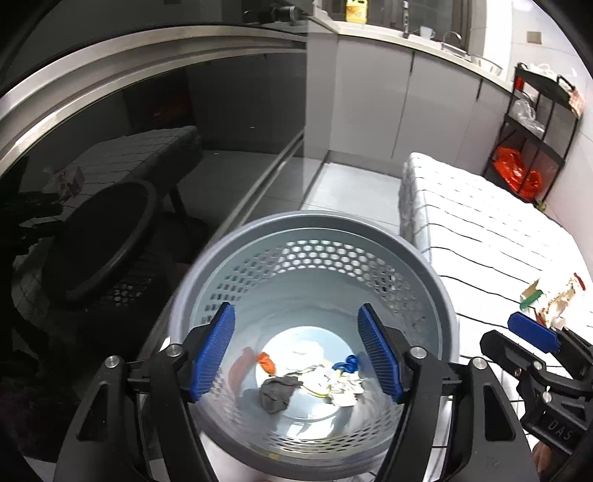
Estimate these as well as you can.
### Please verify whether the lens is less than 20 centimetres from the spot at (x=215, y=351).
yes

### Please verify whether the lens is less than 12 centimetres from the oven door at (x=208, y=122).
no

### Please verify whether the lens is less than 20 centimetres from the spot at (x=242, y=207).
no

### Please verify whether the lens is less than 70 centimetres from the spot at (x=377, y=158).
no

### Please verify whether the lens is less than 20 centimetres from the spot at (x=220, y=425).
yes

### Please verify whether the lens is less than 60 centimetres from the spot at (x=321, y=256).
yes

